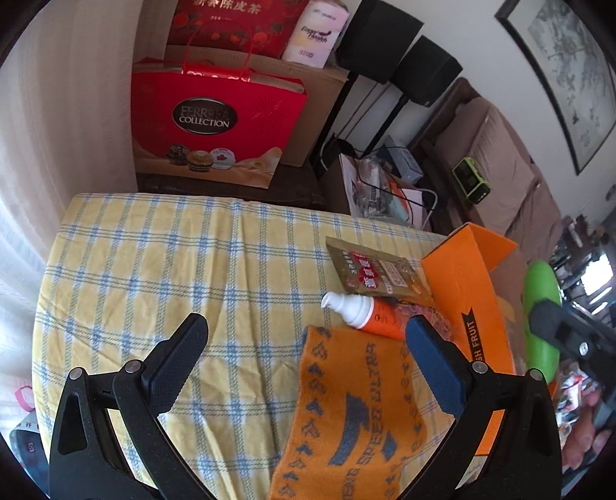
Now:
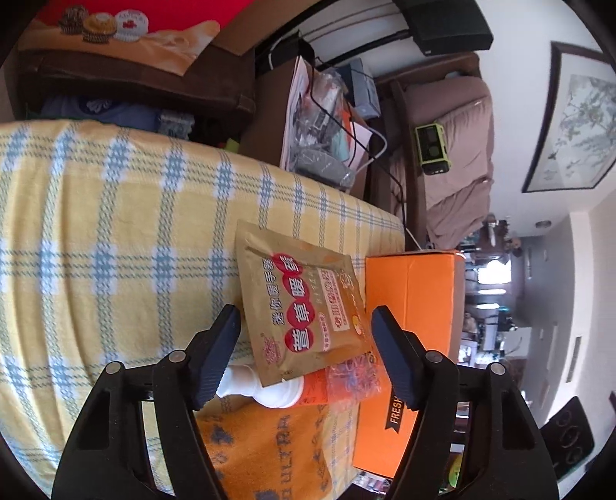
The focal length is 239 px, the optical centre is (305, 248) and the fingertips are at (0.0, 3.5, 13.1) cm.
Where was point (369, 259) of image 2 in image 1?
[423, 260]
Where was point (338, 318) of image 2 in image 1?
[397, 280]
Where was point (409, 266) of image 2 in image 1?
[447, 249]
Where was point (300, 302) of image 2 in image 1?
[368, 268]
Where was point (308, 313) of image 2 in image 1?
[373, 273]
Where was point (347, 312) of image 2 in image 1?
[406, 281]
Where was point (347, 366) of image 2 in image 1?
[411, 308]
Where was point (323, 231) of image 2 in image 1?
[380, 243]
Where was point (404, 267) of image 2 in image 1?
[443, 252]
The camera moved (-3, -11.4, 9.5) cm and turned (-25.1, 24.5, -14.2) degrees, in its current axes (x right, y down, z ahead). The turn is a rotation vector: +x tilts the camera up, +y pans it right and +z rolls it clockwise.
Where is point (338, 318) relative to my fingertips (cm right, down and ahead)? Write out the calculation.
Same point in image 1: (397, 280)
Lens distortion: small
Corrected for the turn = (397, 280) rotated by (25.1, -24.5, 14.2) degrees = (294, 182)
Shift in y = 182 - 318 = -136 px
Pixels from centre = 182 - 248 = -66 px
Depth = (focal length * move down - pixels from centre * move ahead) / shift = (239 * (-11.4) - (-66) * 9.5) / (-136) = (-2724.6 - (-627)) / (-136) = -2097.6 / (-136) = 15.4 cm
Right of the camera: about 2.2 cm
Down from the camera: about 4.7 cm
From the fingertips = (right, down, depth) - fingertips = (2.2, 4.7, 15.4) - (0.0, 3.5, 13.1) = (2.2, 1.2, 2.3) cm
Is that point where the fingertips would close? no
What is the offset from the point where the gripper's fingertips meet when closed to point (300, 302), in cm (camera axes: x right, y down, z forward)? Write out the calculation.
Same point in image 1: (368, 268)
Lens distortion: small
Corrected for the turn = (368, 268) rotated by (25.1, -24.5, 14.2) degrees = (271, 162)
Shift in y = 162 - 302 = -140 px
Pixels from centre = 162 - 248 = -86 px
Depth = (focal length * move down - pixels from centre * move ahead) / shift = (239 * (-11.4) - (-86) * 9.5) / (-140) = (-2724.6 - (-817)) / (-140) = -1907.6 / (-140) = 13.6 cm
Right of the camera = (x - centre x) * depth / focal length = (300 - 305) * 13.6 / 239 = -0.3 cm
Down from the camera = (y - centre y) * depth / focal length = (302 - 248) * 13.6 / 239 = 3.1 cm
From the fingertips = (right, down, depth) - fingertips = (-0.3, 3.1, 13.6) - (0.0, 3.5, 13.1) = (-0.3, -0.4, 0.5) cm
Is that point where the fingertips would close? maybe
